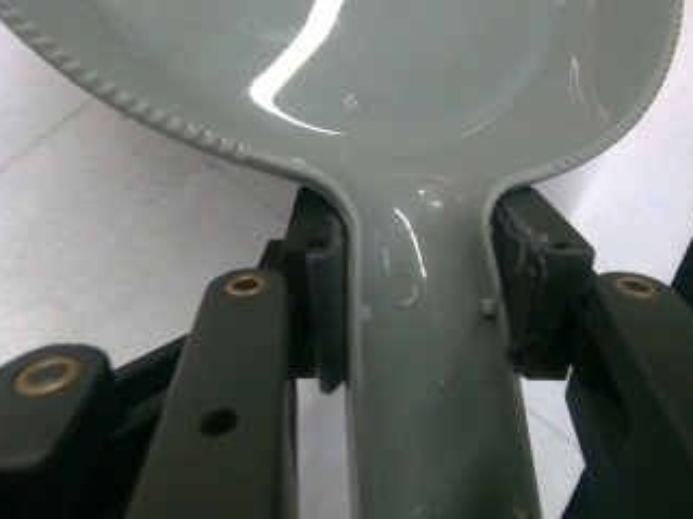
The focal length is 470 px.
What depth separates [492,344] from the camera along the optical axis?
0.088 metres

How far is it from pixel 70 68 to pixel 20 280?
0.268 ft

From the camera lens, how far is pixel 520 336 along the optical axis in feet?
0.276

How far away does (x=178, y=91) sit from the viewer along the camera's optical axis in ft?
0.344

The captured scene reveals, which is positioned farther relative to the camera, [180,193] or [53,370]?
[180,193]

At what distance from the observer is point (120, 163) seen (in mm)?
155

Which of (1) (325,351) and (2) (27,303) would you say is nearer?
(1) (325,351)

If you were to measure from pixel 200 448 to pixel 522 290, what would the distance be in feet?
0.195

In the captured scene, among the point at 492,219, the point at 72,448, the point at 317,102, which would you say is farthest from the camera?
the point at 317,102

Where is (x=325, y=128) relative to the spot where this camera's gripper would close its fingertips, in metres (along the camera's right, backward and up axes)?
(-0.018, -0.009, 0.028)

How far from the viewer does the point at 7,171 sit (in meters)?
0.148

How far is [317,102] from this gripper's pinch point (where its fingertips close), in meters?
0.042

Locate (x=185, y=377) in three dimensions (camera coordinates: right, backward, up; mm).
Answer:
(-20, -61, -15)

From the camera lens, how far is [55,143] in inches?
6.03

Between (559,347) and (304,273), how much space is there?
4.8 centimetres

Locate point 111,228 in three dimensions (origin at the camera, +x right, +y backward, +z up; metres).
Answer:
(-0.071, -0.148, 0.010)

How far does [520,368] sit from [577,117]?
0.230 ft

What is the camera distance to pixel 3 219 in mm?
144

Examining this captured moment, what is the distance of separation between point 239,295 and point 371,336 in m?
0.027

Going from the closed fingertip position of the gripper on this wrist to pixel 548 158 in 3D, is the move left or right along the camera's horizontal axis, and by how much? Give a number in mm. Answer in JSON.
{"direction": "right", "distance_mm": 33}

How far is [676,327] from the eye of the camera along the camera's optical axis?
6.5 centimetres

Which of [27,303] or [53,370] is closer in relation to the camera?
[53,370]

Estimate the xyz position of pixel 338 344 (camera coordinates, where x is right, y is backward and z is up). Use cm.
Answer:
(-0.1, -8.6, -1.6)

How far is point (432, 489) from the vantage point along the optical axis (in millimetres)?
79

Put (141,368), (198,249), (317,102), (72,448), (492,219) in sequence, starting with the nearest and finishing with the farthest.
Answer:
(72,448), (141,368), (492,219), (317,102), (198,249)

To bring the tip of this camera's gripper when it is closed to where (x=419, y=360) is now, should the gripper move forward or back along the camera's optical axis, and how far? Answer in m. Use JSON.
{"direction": "back", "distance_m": 0.020}

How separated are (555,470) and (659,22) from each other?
5.41 inches
